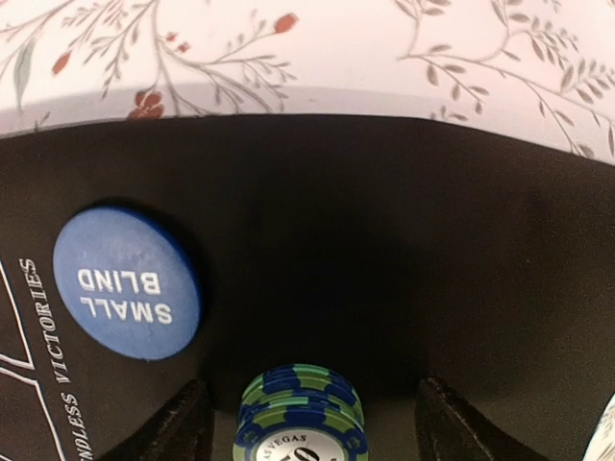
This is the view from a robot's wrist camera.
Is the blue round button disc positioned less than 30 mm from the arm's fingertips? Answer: Nope
